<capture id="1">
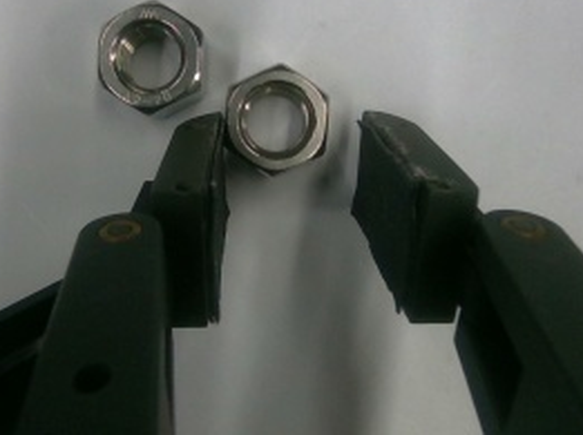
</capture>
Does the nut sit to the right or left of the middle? left
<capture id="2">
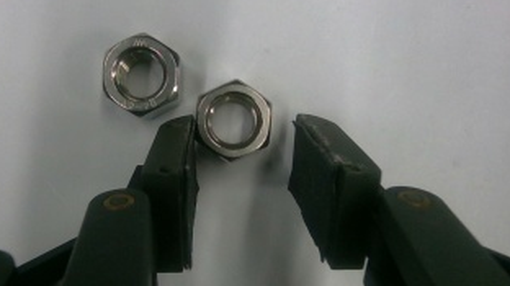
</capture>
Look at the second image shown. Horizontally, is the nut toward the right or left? left
